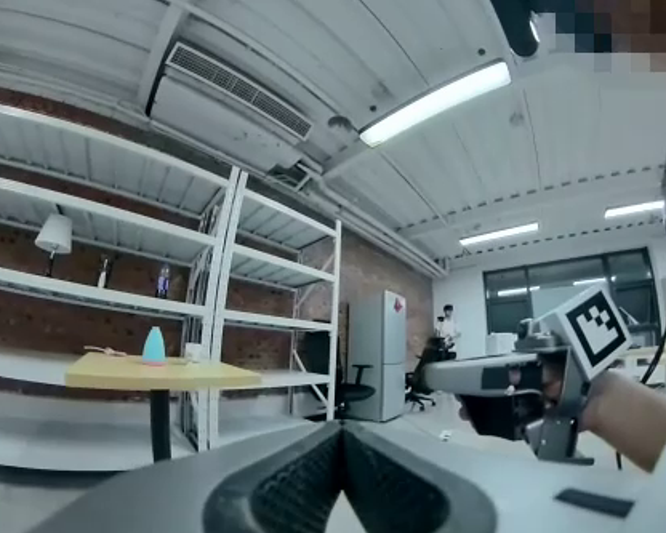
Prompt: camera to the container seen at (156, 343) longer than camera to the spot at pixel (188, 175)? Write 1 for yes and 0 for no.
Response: 0

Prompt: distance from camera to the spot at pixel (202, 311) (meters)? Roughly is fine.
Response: 1.3

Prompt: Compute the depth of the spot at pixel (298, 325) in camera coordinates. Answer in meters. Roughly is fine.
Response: 1.7

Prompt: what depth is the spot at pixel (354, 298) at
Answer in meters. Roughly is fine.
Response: 3.2

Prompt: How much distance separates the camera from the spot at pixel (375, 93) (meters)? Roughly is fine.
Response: 1.9

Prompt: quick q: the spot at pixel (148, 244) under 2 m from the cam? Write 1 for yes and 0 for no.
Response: 1

